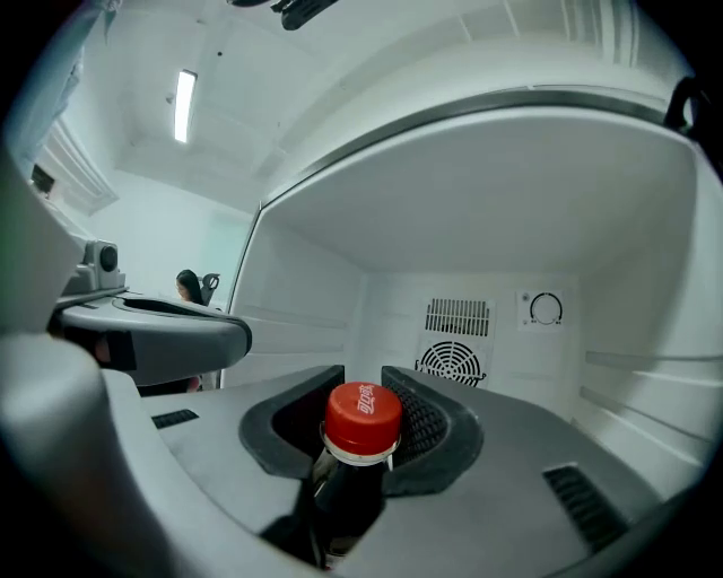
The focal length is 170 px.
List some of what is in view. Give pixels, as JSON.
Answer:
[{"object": "red cap", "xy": [363, 414]}, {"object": "soda bottle", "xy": [345, 491]}]

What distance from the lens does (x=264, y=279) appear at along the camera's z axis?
0.184 m

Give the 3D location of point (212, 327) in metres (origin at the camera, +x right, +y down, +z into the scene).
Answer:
(-0.078, 0.025, 0.070)

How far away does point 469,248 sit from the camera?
0.157 meters

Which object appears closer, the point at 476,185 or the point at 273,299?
the point at 476,185

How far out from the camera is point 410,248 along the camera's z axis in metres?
0.188

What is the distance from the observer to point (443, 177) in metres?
0.087

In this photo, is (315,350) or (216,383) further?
(315,350)

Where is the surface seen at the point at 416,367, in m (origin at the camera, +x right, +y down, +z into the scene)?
(0.079, 0.130, 0.233)

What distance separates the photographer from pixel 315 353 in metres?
0.246

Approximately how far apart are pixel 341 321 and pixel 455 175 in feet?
0.849

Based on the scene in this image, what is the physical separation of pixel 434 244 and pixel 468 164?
93 millimetres

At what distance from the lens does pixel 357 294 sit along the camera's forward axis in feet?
1.022

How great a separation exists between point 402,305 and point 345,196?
19.5 cm

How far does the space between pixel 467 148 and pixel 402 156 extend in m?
0.036

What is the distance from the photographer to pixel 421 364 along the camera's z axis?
9.06 inches

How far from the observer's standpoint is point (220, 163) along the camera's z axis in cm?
103.2

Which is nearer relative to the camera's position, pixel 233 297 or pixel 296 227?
pixel 233 297
